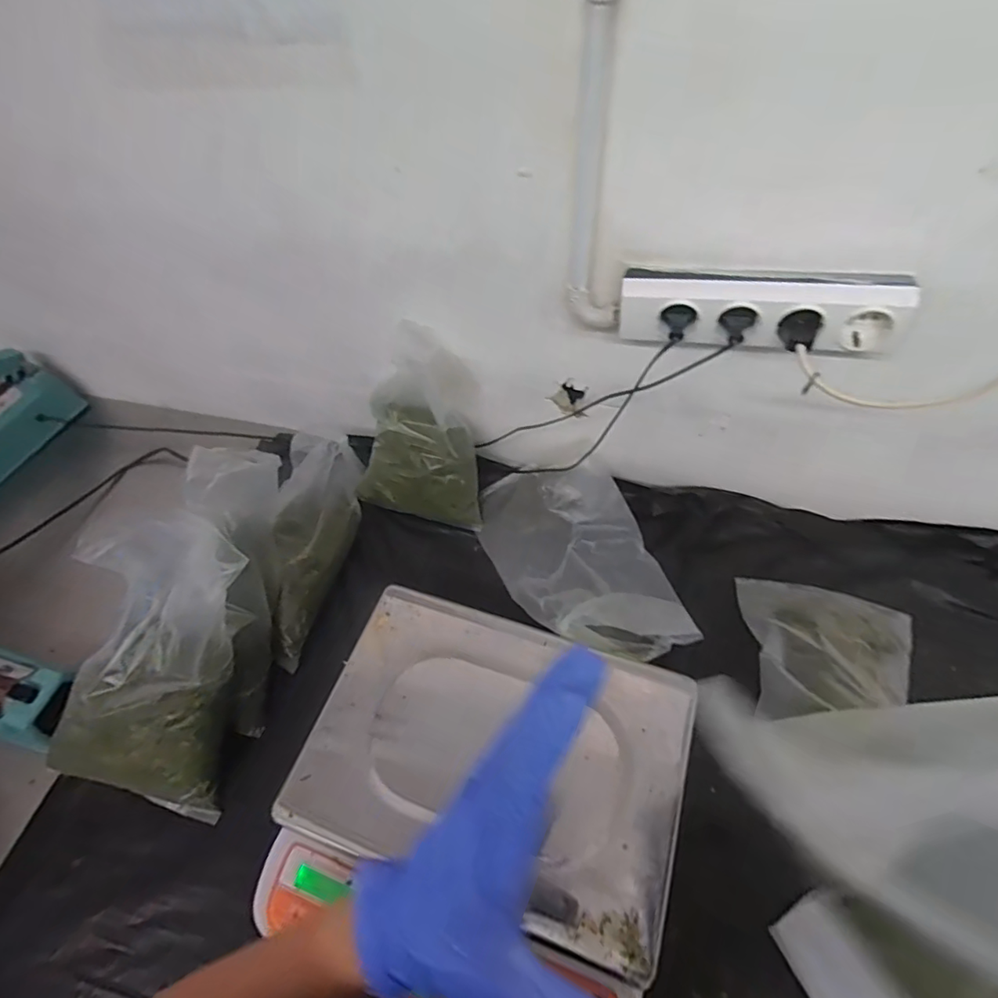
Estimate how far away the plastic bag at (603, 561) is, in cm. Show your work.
Opposite edges: (530, 474), (637, 661)
Real size ≈ 26.0 cm
Apparent size = √((637 − 530)² + (661 − 474)²) = 215 px
Focal length ≈ 550 px
Depth = focal length × real size / apparent size = 550 × 26.0 / 215 = 66.5 cm
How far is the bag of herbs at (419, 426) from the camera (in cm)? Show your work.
Opposite edges: (426, 329), (403, 513)
Real size ≈ 23.0 cm
Apparent size = √((426 − 403)² + (513 − 329)²) = 185 px
Depth = focal length × real size / apparent size = 550 × 23.0 / 185 = 68.4 cm
